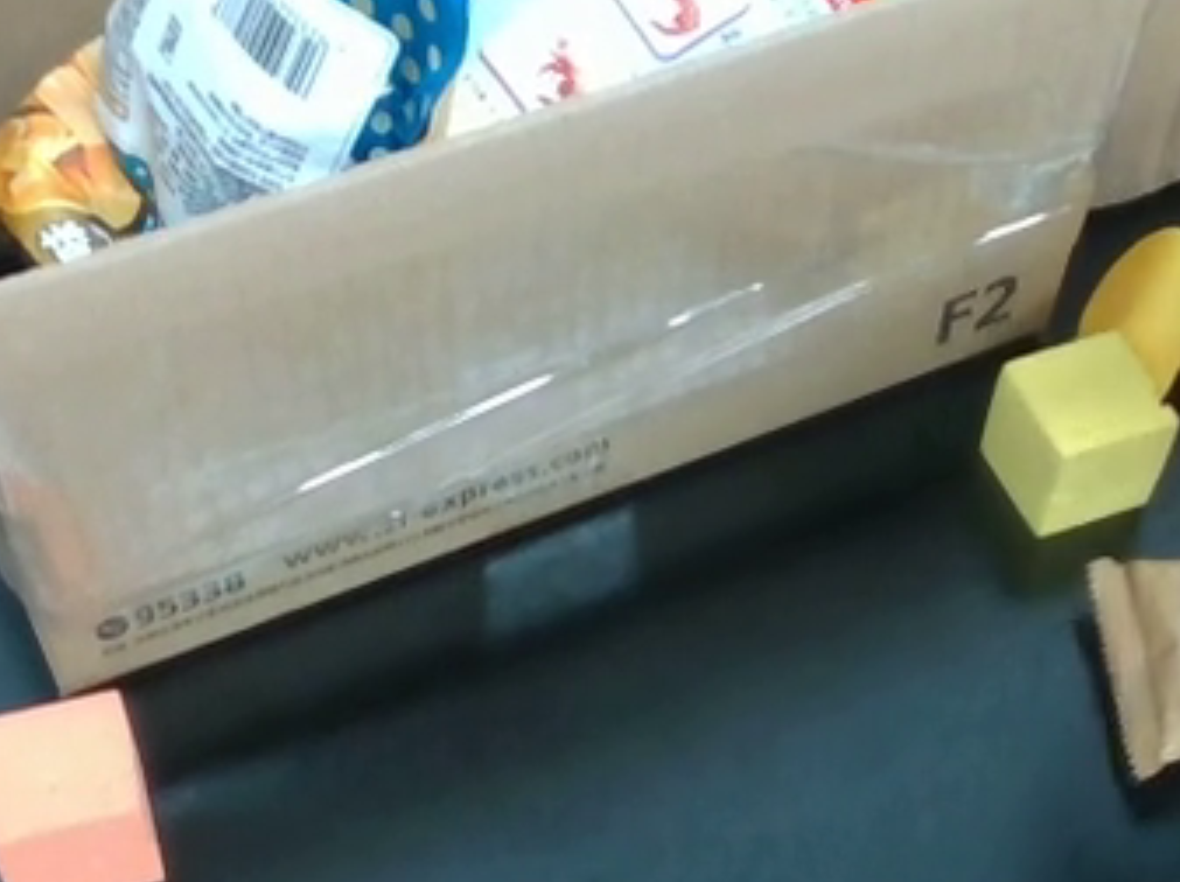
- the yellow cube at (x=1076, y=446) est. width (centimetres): 5.0
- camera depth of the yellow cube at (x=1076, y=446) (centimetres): 58.0
